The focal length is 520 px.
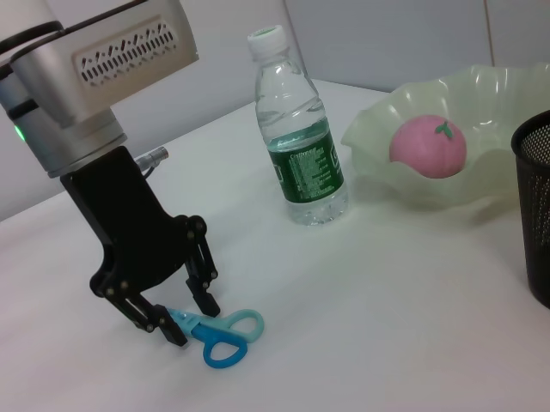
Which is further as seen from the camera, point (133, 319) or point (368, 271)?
point (368, 271)

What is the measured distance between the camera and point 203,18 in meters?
0.83

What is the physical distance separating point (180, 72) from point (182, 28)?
57.4cm

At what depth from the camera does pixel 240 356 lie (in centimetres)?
36.8

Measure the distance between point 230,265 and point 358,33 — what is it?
0.42m

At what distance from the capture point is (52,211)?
0.74m

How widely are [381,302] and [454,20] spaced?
36.0cm

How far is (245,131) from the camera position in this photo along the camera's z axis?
0.78 metres

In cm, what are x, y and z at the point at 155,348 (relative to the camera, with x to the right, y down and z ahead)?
(-9.8, 11.0, 40.8)

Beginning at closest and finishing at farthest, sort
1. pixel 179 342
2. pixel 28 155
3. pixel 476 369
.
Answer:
pixel 476 369 < pixel 179 342 < pixel 28 155

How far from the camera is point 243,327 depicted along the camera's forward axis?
1.296 ft

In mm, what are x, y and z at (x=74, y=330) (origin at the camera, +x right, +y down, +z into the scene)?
(-183, 109, 465)

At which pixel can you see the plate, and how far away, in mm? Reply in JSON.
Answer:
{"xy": [481, 184], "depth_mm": 416}

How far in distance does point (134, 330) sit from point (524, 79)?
430mm

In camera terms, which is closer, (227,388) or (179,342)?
(227,388)

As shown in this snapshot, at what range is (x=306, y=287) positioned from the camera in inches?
16.29

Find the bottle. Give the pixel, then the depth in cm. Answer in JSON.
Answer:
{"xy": [301, 146], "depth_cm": 44.4}

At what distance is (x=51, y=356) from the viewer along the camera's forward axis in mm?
442

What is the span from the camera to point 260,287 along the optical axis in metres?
0.43
